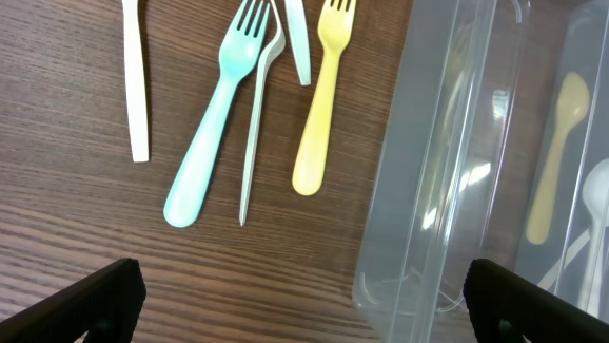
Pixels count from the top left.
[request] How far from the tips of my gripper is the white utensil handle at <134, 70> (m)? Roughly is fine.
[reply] I'd put it at 0.18 m.
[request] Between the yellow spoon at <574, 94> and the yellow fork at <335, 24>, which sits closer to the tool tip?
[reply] It would be the yellow fork.
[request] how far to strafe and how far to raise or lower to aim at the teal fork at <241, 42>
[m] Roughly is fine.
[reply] 0.04 m to the left and 0.04 m up to line up with the teal fork at <241, 42>.
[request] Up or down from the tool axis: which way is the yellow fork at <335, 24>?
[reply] To aim directly at the yellow fork at <335, 24>, the end effector must shift, in its own frame, up.
